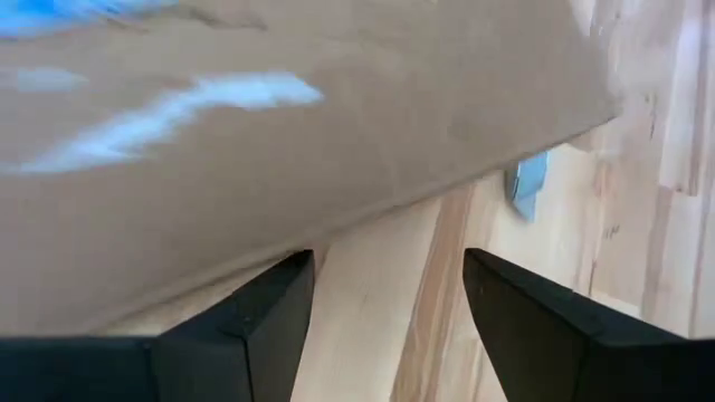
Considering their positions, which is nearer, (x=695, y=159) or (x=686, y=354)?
(x=686, y=354)

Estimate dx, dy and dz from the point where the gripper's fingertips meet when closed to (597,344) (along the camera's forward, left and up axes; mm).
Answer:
(-53, -27, -3)

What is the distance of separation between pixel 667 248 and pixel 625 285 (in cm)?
5.3

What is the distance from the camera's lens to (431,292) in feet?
0.834

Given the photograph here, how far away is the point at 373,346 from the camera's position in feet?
0.792

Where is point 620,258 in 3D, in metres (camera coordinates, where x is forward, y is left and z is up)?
(0.284, -0.207, -0.043)

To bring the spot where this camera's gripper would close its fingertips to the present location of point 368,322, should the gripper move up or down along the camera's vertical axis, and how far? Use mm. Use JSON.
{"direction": "down", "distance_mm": 60}

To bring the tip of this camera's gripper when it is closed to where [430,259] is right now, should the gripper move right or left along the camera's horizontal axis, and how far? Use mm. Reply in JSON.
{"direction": "right", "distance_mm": 40}

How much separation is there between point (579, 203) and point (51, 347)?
323 mm

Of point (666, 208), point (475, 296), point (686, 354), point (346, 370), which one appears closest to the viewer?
point (686, 354)

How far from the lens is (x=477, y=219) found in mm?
268

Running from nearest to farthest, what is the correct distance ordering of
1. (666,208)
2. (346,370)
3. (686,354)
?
1. (686,354)
2. (346,370)
3. (666,208)

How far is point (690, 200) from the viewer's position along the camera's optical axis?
0.998 feet

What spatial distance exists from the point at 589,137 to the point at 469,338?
0.191m

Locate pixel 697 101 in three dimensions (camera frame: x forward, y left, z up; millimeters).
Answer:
(321, -302, 93)

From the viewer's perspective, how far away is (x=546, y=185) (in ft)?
0.927

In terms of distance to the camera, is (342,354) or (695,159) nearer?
(342,354)

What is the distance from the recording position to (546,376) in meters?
0.069

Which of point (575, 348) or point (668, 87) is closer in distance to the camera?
point (575, 348)

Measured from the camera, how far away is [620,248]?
0.286m

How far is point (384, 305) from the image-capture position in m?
0.247

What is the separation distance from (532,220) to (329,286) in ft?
0.531

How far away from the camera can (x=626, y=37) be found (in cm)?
31.8

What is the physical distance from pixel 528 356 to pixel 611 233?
26.9 cm

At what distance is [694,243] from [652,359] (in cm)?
34.7

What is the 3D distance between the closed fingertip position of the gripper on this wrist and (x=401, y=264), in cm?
14.7

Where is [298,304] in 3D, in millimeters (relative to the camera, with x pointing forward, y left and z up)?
(89, 15, -25)
